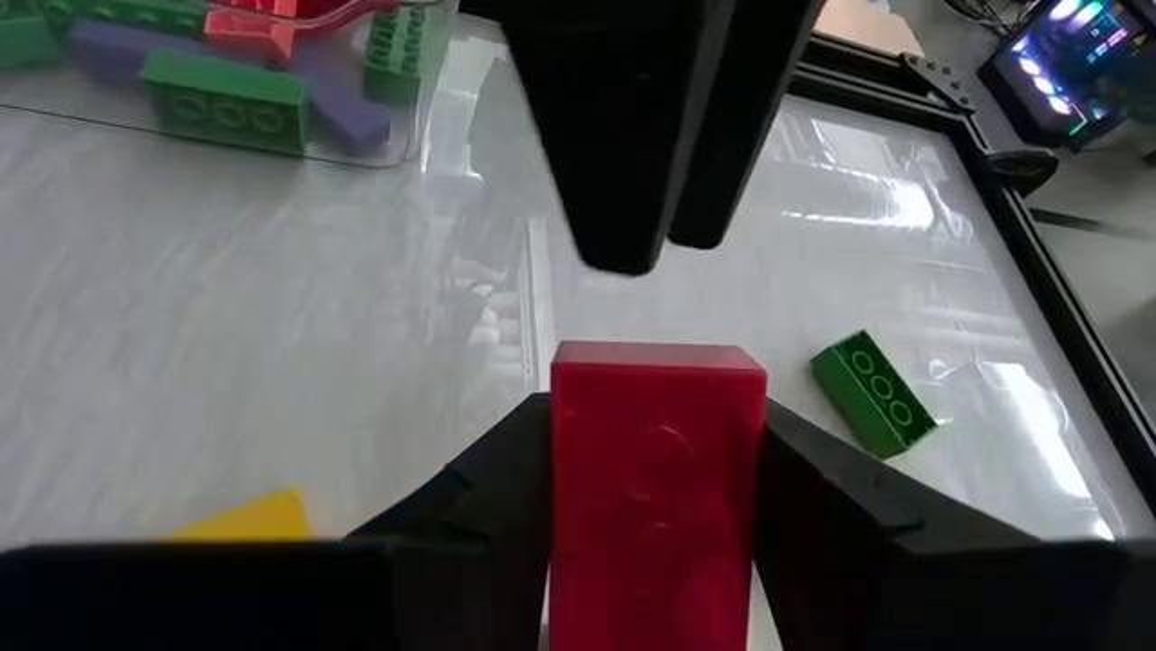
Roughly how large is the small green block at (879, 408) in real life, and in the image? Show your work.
True size ≈ 6.5 cm
Edges: (832, 346), (910, 448)
Size in the image = √((910 − 832)² + (448 − 346)²) = 128 px
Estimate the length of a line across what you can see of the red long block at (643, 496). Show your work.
True size ≈ 3.0 cm
Edges: (554, 496), (754, 497)
Size in the image = √((754 − 554)² + (497 − 496)²) = 200 px
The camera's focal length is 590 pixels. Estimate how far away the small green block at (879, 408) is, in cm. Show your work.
Depth = focal length × true size / size in the image = 590 × 6.5 / 128 = 30.0 cm
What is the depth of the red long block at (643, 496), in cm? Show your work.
Depth = focal length × true size / size in the image = 590 × 3.0 / 200 = 8.8 cm
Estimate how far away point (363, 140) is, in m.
0.299
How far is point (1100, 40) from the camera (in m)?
2.981
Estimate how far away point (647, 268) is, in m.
0.092
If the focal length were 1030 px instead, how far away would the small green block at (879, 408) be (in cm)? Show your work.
Depth = focal length × true size / size in the image = 1030 × 6.5 / 128 = 52.3 cm
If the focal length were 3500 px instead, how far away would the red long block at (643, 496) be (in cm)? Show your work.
Depth = focal length × true size / size in the image = 3500 × 3.0 / 200 = 52.5 cm
